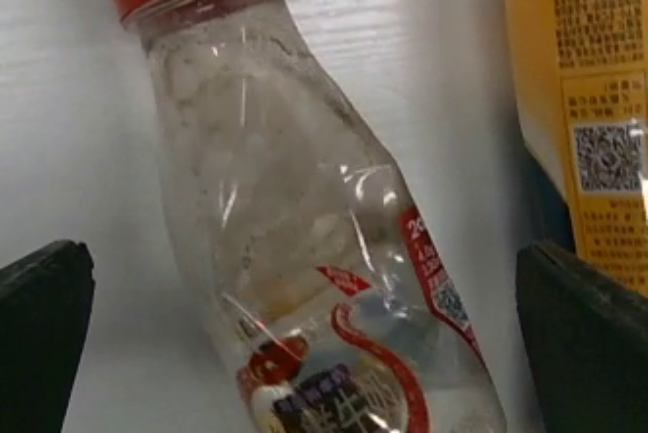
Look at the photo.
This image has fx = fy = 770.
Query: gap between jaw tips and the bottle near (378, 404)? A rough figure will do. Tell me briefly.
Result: I estimate 4 cm.
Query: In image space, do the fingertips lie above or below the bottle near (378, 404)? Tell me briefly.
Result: In the picture, the fingertips are above the bottle near (378, 404).
